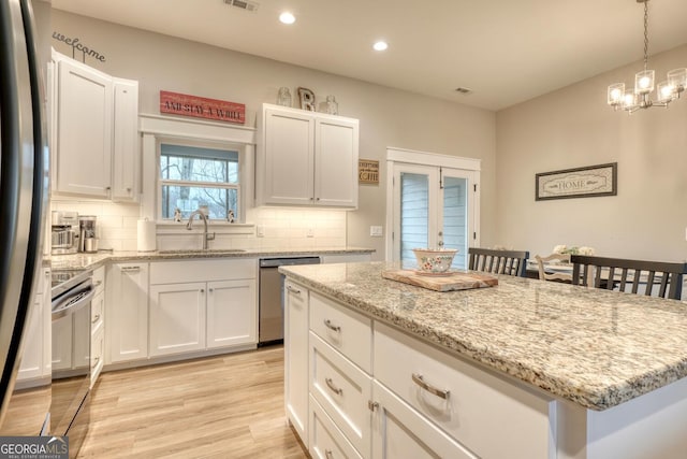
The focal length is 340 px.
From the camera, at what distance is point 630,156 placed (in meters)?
3.53

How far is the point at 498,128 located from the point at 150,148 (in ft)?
14.9

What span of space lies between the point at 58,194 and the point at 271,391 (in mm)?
2056

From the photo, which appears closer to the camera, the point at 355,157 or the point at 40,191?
the point at 40,191

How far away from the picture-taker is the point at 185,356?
2.84 m

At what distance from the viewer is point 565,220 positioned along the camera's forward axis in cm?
413

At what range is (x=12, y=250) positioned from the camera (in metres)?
0.41

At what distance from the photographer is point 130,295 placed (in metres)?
2.61

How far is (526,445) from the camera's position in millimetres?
602

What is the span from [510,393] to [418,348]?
271mm

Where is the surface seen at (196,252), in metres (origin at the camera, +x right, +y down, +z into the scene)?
(-1.26, 0.19, 2.93)

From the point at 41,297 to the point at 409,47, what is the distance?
3.50 m

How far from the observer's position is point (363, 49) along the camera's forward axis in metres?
3.36

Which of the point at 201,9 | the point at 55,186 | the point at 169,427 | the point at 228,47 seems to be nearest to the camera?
the point at 169,427

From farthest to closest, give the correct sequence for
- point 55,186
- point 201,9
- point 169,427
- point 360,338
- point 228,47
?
point 228,47, point 201,9, point 55,186, point 169,427, point 360,338

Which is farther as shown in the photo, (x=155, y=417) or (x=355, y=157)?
(x=355, y=157)

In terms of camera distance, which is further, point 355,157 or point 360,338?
point 355,157

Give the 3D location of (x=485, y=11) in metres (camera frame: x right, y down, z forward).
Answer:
(1.14, -1.75, 2.74)

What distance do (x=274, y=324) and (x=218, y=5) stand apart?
106 inches

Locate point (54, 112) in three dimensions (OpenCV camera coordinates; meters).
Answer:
(-1.94, -0.79, 2.29)

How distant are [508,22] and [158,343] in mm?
3907

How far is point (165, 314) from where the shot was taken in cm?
272

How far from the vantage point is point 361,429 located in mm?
1131
